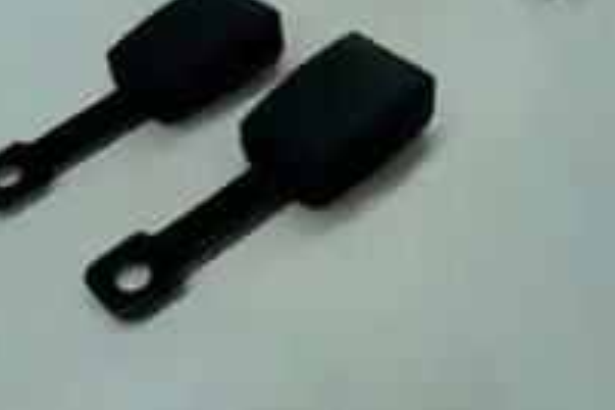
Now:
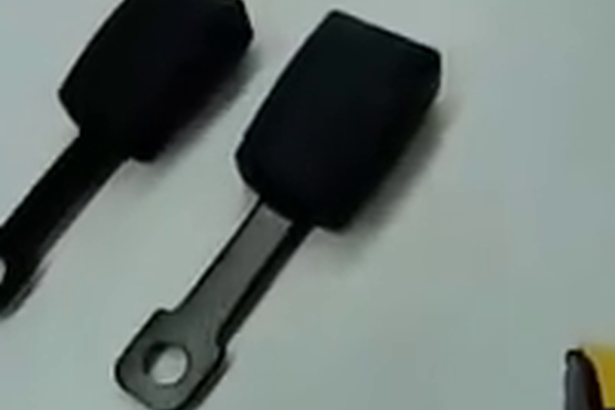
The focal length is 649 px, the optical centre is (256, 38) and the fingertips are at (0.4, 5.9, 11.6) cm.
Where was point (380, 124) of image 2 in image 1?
[370, 127]
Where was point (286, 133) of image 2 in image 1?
[288, 119]
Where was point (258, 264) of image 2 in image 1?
[236, 218]
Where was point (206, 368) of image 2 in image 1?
[167, 287]
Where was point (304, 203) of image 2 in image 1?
[290, 179]
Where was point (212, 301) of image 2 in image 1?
[188, 237]
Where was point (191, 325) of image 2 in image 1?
[163, 251]
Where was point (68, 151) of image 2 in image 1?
[103, 101]
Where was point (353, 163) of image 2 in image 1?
[340, 154]
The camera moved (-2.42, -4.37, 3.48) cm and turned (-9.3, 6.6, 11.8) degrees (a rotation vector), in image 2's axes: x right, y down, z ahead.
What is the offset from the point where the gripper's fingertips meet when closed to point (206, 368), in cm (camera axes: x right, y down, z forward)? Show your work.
Match in image 1: (167, 287)
Lens distortion: too large to triangulate
Estimated depth ≈ 17.8 cm
Right of the camera ≈ -1.5 cm
Down from the camera ≈ 10.0 cm
From the fingertips = (right, down, depth) − fingertips = (-1.5, 10.0, 17.8) − (0.4, 5.9, 11.6) = (-1.9, 4.1, 6.2) cm
Between the fingers? no
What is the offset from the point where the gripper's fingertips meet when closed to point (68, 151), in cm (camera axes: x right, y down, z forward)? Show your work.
Match in image 1: (103, 101)
Lens distortion: small
Corrected for the turn = (103, 101) rotated by (9.3, -6.6, -11.8) degrees = (29, 35)
Parallax in y = 35 − 151 = -116 px
Pixels from centre = 35 − 38 = -3 px
Depth = (focal length × move down − pixels from centre × move ahead) ÷ parallax = (649 × (-4.37) − (-3) × 3.48) ÷ (-116) = (-2836.13 − (-10.44)) ÷ (-116) = -2825.69 ÷ (-116) = 24.4 cm
Right of the camera ≈ -7.3 cm
Down from the camera ≈ 4.4 cm
From the fingertips = (right, down, depth) − fingertips = (-7.3, 4.4, 24.4) − (0.4, 5.9, 11.6) = (-7.7, -1.5, 12.8) cm
Between the fingers? no
